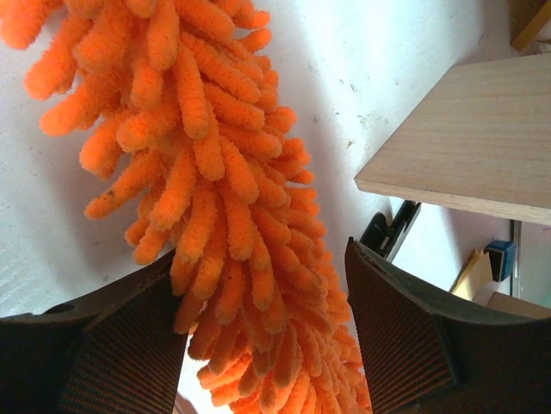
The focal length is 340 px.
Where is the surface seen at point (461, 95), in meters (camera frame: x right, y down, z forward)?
(0.134, -0.080, 0.243)

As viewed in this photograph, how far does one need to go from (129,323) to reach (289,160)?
3.36 inches

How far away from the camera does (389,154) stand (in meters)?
0.23

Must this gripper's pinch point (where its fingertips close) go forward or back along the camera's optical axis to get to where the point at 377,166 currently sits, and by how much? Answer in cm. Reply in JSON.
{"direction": "forward", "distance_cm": 7.7}

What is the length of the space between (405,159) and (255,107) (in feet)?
0.46

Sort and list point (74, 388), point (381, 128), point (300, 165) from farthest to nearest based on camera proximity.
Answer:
point (381, 128), point (300, 165), point (74, 388)

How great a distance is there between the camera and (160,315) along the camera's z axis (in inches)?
3.88

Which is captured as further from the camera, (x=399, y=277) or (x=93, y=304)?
(x=399, y=277)

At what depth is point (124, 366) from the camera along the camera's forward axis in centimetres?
7.6

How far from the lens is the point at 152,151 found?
0.353 feet

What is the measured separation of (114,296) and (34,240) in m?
0.06

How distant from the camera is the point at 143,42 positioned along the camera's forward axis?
0.316 ft

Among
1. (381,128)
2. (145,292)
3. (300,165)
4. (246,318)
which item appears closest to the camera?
(145,292)

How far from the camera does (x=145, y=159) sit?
10.8cm

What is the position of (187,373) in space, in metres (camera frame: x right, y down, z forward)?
(-0.046, 0.086, 0.175)

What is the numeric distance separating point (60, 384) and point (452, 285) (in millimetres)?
383

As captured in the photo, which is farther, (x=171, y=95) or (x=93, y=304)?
(x=171, y=95)

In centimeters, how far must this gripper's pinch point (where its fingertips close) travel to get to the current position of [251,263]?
4.2

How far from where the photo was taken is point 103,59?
0.09 metres

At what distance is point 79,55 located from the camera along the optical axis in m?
0.09

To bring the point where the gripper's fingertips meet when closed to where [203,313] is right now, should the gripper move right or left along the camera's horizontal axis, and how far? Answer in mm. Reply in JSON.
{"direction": "left", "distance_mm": 22}

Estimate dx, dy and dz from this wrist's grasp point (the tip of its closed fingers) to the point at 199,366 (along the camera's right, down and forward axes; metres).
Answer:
(-0.039, 0.066, 0.029)

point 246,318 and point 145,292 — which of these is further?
point 246,318

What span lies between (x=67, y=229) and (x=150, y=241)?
0.05m

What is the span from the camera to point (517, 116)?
0.20m

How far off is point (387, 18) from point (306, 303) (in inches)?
7.75

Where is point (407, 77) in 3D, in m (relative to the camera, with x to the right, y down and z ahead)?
(0.097, -0.095, 0.246)
